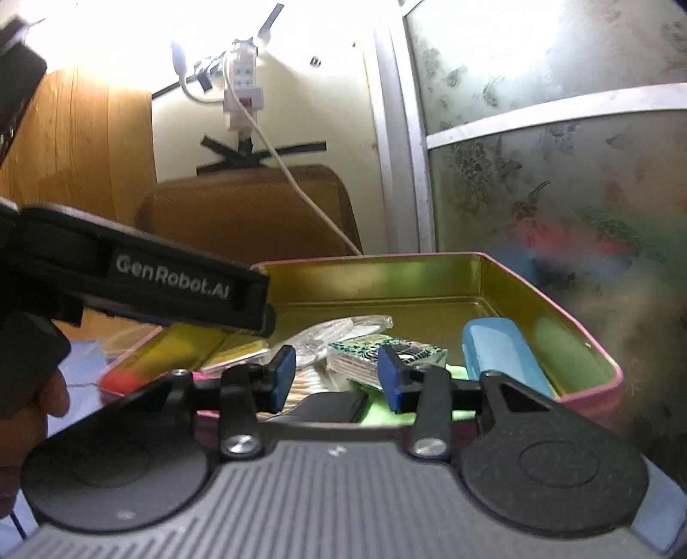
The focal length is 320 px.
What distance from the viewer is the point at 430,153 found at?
18.98 inches

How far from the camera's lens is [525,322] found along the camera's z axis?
0.232 m

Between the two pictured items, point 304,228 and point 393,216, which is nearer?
point 304,228

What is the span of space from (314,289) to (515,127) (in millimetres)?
318

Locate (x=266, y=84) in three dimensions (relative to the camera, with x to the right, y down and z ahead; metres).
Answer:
(-0.121, -0.331, 0.471)

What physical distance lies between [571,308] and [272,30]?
0.636 m

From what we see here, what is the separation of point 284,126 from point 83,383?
483 millimetres

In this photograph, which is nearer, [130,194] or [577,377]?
[577,377]

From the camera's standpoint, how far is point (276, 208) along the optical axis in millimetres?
470

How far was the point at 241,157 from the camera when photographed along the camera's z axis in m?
0.479

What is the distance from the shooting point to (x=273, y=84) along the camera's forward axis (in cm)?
47.5

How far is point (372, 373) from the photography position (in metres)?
0.183

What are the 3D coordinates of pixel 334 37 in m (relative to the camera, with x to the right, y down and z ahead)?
(-0.004, -0.454, 0.483)

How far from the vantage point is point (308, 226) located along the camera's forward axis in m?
0.479

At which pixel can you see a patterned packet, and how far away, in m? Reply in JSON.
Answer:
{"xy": [358, 350], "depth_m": 0.208}

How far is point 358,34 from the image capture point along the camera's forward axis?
0.490 metres

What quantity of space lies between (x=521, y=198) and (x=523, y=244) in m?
0.056
